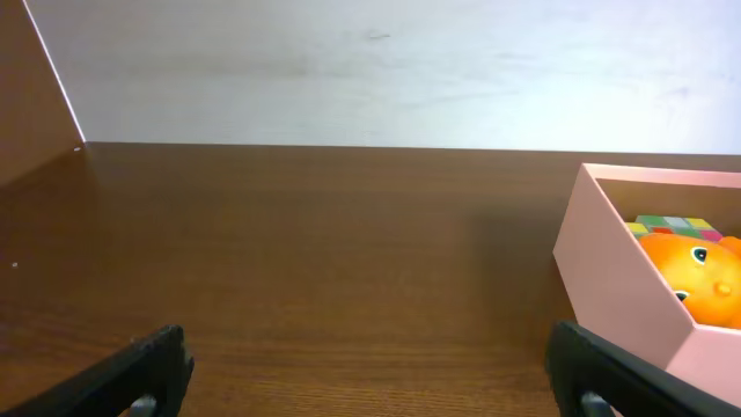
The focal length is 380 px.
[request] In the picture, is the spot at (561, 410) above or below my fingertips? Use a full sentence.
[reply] The spot at (561, 410) appears below the fingertips in the picture.
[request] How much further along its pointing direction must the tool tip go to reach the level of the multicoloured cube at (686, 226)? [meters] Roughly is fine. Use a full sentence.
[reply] Along where the gripper points, the separation between its tips and the multicoloured cube at (686, 226) is 0.22 m.
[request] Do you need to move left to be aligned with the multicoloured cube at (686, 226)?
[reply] no
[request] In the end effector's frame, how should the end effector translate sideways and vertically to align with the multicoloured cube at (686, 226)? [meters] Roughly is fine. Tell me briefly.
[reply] Move the gripper 0.28 m right and 0.08 m down.
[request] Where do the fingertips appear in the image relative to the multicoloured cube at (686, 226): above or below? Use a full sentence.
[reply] In the image, the fingertips are below the multicoloured cube at (686, 226).
